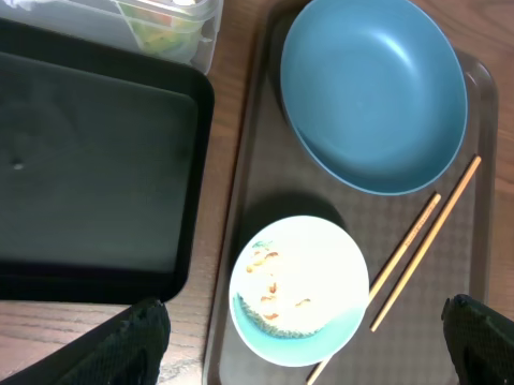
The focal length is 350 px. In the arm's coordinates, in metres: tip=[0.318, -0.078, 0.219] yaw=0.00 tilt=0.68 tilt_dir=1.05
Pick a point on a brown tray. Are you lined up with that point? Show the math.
Brown tray: pixel (284, 187)
Going straight down, the gripper lands at: (206, 259)
Gap right in the picture ~ 0.070 m
Gap up in the picture ~ 0.067 m
Picture right, in the arm's axes = (cos(yaw), sin(yaw)) = (cos(0.00), sin(0.00)) = (1.000, 0.000)
Picture up, in the arm's axes = (-sin(yaw), cos(yaw)) = (0.000, 1.000)
Move = gap right * picture right + gap up * picture up = 0.070 * (1.000, 0.000) + 0.067 * (0.000, 1.000) = (0.070, 0.067) m
Target = tip + move = (0.318, -0.078) + (0.070, 0.067) = (0.388, -0.011) m
Distance to move = sqrt(0.070**2 + 0.067**2) = 0.097 m
Lined up (within 0.02 m)? 0.097 >= 0.02, so no
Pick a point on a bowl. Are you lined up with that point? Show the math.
Bowl: pixel (376, 95)
Going straight down, the gripper lands at: (206, 259)
Gap right in the picture ~ 0.169 m
Gap up in the picture ~ 0.171 m
Picture right, in the arm's axes = (cos(yaw), sin(yaw)) = (cos(0.00), sin(0.00)) = (1.000, 0.000)
Picture up, in the arm's axes = (-sin(yaw), cos(yaw)) = (0.000, 1.000)
Move = gap right * picture right + gap up * picture up = 0.169 * (1.000, 0.000) + 0.171 * (0.000, 1.000) = (0.169, 0.171) m
Target = tip + move = (0.318, -0.078) + (0.169, 0.171) = (0.487, 0.093) m
Distance to move = sqrt(0.169**2 + 0.171**2) = 0.240 m
Lined up (within 0.02 m)? 0.240 >= 0.02, so no
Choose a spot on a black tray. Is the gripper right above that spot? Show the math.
Black tray: pixel (84, 115)
Going straight down, the gripper lands at: (206, 259)
Gap right in the picture ~ -0.101 m
Gap up in the picture ~ 0.116 m
Picture right, in the arm's axes = (cos(yaw), sin(yaw)) = (cos(0.00), sin(0.00)) = (1.000, 0.000)
Picture up, in the arm's axes = (-sin(yaw), cos(yaw)) = (0.000, 1.000)
Move = gap right * picture right + gap up * picture up = -0.101 * (1.000, 0.000) + 0.116 * (0.000, 1.000) = (-0.101, 0.116) m
Target = tip + move = (0.318, -0.078) + (-0.101, 0.116) = (0.217, 0.038) m
Distance to move = sqrt((-0.101)**2 + 0.116**2) = 0.154 m
Lined up (within 0.02 m)? 0.154 >= 0.02, so no
